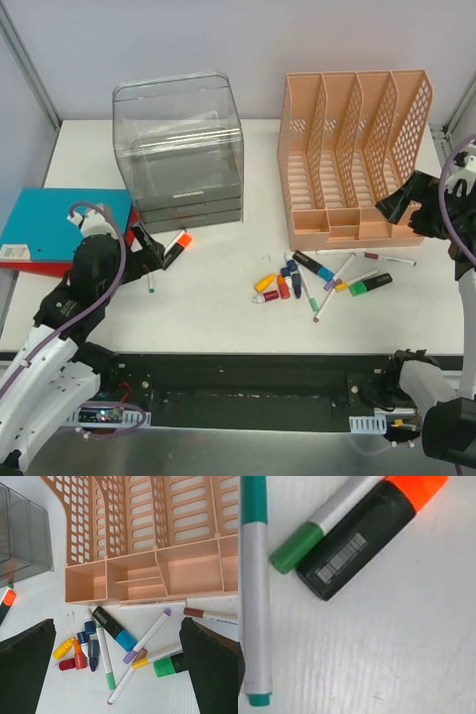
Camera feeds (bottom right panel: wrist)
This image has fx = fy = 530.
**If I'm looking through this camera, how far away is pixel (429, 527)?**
32.0 centimeters or so.

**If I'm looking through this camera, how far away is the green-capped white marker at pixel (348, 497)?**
29.5 centimeters or so.

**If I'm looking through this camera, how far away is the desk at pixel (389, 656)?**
30.4 centimeters or so.

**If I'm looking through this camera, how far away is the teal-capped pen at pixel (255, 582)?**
27.6 centimeters or so.

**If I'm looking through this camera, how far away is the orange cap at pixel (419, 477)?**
30.1 centimeters or so.

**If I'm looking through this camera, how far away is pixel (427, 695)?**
31.0 centimeters or so.

